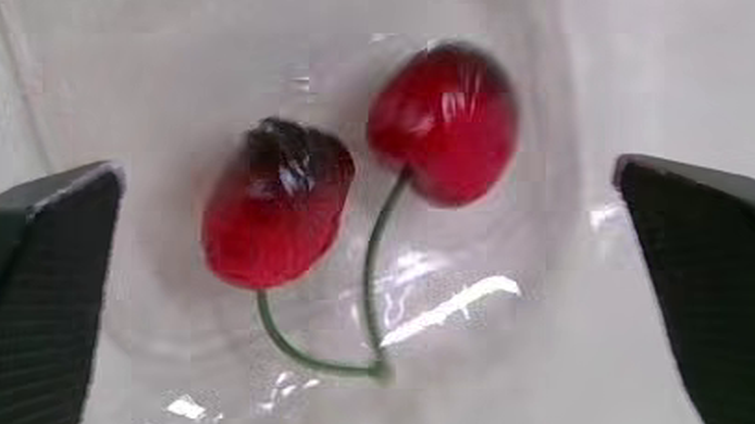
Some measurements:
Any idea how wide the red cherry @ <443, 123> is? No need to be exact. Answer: roughly 3 cm
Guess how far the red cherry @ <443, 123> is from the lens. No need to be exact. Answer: roughly 14 cm
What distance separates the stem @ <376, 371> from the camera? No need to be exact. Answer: roughly 16 cm
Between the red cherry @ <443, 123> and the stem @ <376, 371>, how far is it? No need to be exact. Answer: roughly 6 cm
